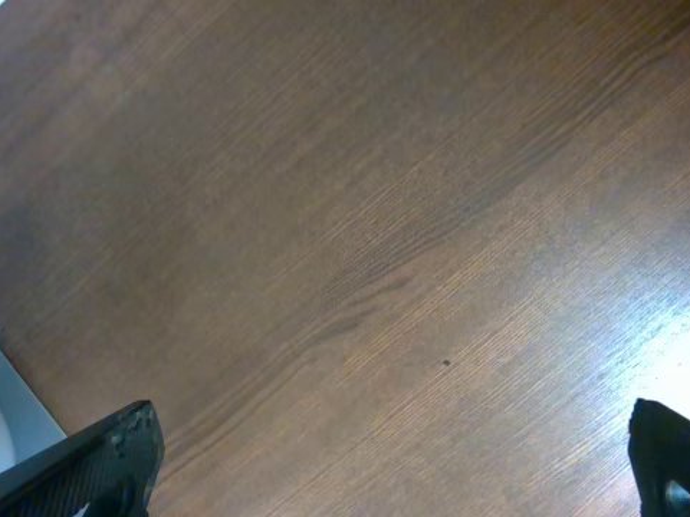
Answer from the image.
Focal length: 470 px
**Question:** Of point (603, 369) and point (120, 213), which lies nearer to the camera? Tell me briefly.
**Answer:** Pretty sure it's point (603, 369).

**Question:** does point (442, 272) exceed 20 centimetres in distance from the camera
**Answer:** Yes.

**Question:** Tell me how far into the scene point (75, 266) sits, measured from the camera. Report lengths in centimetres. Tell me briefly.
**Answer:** 42 centimetres.

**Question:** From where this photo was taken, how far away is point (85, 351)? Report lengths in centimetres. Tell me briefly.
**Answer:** About 41 centimetres.

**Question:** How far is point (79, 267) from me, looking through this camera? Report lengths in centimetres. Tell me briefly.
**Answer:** The depth is 42 centimetres.

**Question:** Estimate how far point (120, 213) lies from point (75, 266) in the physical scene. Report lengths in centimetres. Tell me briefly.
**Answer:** Around 6 centimetres, point to point.

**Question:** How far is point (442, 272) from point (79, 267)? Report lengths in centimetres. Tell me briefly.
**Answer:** My estimate is 31 centimetres.

